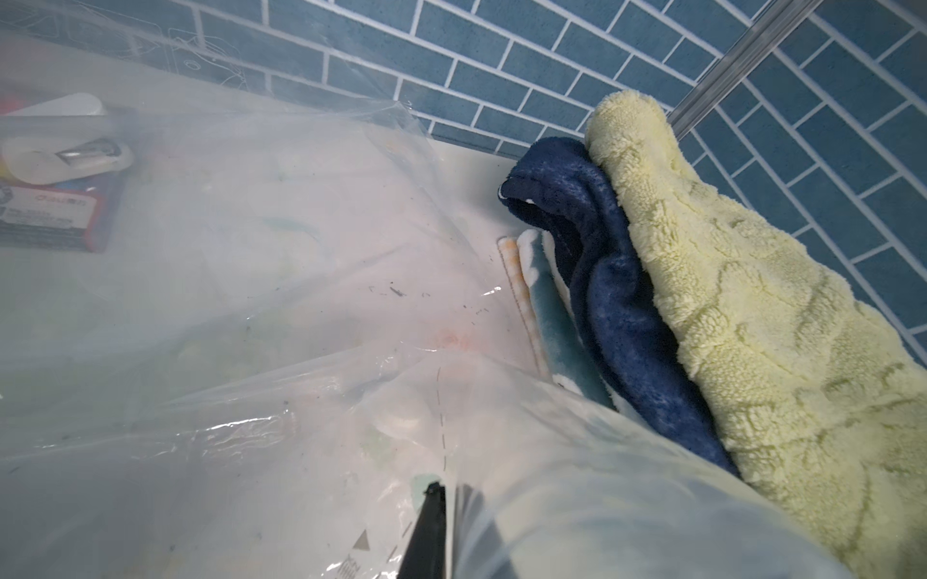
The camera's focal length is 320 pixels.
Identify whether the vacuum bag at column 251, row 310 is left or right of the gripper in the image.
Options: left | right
left
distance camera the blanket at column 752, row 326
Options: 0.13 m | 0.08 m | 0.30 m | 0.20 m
0.20 m
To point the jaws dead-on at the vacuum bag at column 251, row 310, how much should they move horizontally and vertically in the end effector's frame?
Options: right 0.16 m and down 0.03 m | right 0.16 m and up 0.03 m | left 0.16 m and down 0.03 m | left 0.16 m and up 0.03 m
left 0.16 m and down 0.03 m
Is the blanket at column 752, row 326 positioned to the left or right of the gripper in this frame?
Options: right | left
right
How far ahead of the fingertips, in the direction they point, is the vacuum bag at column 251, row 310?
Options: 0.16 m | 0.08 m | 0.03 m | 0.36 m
0.16 m
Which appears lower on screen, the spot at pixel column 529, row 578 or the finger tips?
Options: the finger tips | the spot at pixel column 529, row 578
the spot at pixel column 529, row 578
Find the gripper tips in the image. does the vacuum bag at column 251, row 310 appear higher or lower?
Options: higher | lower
higher
